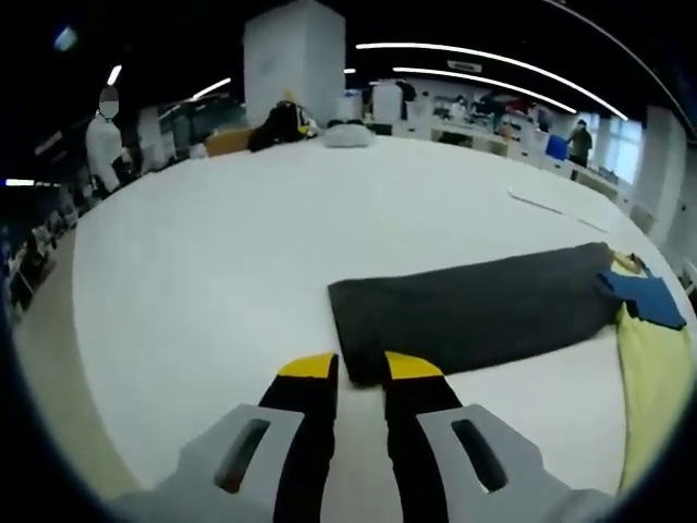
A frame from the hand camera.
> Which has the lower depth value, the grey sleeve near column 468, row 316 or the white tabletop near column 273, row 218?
the grey sleeve
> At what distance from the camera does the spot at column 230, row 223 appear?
296 mm
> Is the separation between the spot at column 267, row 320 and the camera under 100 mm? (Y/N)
N
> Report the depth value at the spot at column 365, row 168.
502 mm
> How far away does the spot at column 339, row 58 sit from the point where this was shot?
2293 mm
